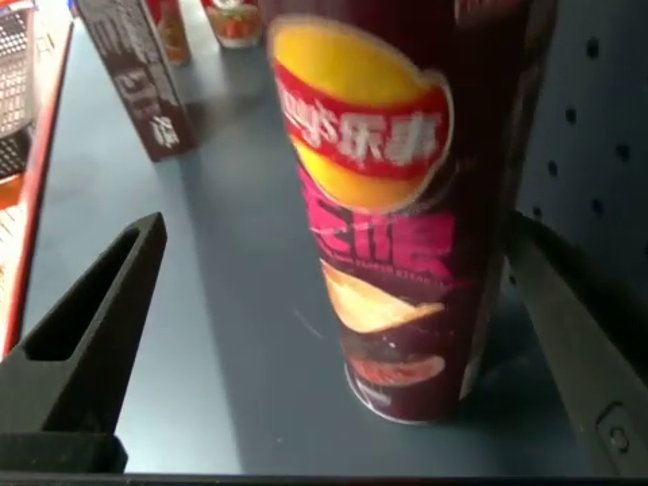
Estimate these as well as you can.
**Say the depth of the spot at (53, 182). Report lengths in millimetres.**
Roughly 376 mm.

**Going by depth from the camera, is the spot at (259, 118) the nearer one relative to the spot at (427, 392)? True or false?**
False.

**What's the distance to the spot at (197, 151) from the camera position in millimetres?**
Depth: 364 mm.

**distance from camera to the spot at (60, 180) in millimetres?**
Roughly 375 mm from the viewpoint.

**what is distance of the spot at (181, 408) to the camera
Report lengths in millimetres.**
The camera is 225 mm from the spot at (181, 408).

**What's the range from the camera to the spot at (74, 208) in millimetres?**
Close to 345 mm.

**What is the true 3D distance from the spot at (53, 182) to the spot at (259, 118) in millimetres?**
Around 188 mm.

